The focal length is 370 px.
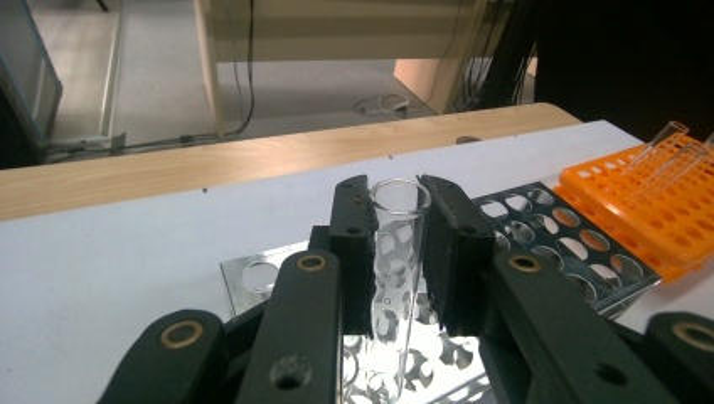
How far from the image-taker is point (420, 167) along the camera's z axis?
0.410m

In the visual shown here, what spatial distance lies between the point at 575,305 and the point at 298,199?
0.976 feet

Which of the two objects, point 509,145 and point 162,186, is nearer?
point 162,186

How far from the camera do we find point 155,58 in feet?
7.058

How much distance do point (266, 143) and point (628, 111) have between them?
44.92 inches

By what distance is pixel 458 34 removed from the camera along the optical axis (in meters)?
1.642

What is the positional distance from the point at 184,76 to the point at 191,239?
2.034m

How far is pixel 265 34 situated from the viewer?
53.65 inches

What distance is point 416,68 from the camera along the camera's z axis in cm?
208.3

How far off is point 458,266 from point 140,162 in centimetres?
39.8

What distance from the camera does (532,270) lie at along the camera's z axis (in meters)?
0.072

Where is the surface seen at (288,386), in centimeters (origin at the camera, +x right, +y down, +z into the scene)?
(-0.9, 2.5, 5.0)

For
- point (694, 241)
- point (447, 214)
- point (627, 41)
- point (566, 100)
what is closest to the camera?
point (447, 214)

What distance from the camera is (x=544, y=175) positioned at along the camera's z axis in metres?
0.431

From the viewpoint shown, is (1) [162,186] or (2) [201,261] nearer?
(2) [201,261]

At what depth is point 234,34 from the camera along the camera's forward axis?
1335 mm

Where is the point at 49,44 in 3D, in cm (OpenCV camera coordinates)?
(-176.4, -90.6, 208.6)
